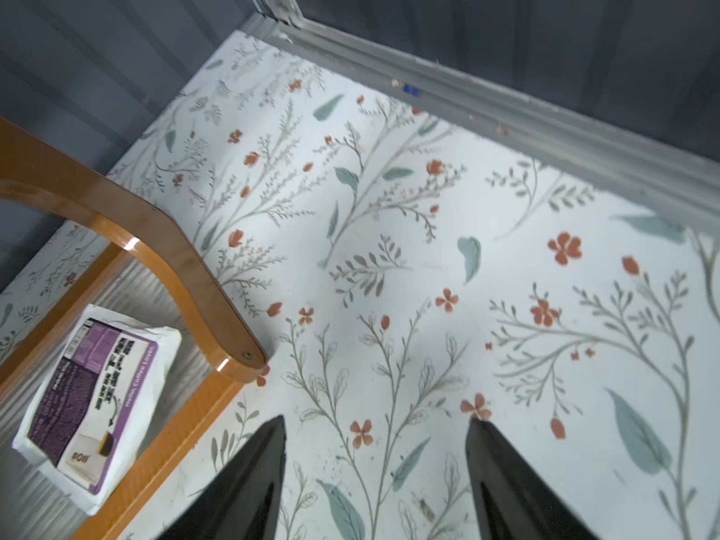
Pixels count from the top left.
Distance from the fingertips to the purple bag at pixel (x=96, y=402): 0.210 m.
